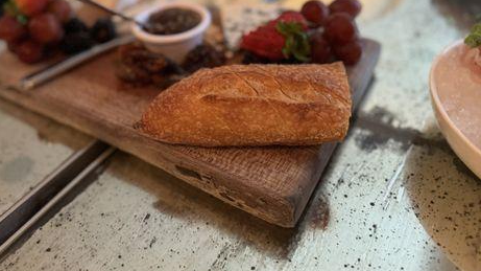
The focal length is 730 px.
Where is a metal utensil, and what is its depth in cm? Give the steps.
Pixel: (71, 63)
Edges: (20, 86), (131, 36)
Apparent size = sqrt((131 - 20)**2 + (86 - 36)**2) = 122 px
Physical size ~ 10.5 cm
Distance from the camera = focal length * physical size / apparent size = 730 * 10.5 / 122 = 62.8 cm
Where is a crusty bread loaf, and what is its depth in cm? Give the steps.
Pixel: (254, 107)
Edges: (143, 115), (350, 98)
Apparent size = sqrt((350 - 143)**2 + (115 - 98)**2) = 208 px
Physical size ~ 14.8 cm
Distance from the camera = focal length * physical size / apparent size = 730 * 14.8 / 208 = 51.9 cm
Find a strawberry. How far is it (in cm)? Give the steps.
Pixel: (278, 38)
Edges: (241, 47), (307, 27)
Apparent size = sqrt((307 - 241)**2 + (47 - 27)**2) = 69 px
Physical size ~ 5.4 cm
Distance from the camera = focal length * physical size / apparent size = 730 * 5.4 / 69 = 57.1 cm
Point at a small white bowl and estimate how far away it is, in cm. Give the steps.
Pixel: (174, 40)
Edges: (137, 38), (208, 27)
Apparent size = sqrt((208 - 137)**2 + (38 - 27)**2) = 72 px
Physical size ~ 6.1 cm
Distance from the camera = focal length * physical size / apparent size = 730 * 6.1 / 72 = 61.8 cm
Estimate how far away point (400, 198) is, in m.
0.509
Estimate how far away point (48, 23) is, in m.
0.635
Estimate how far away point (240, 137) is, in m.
0.517
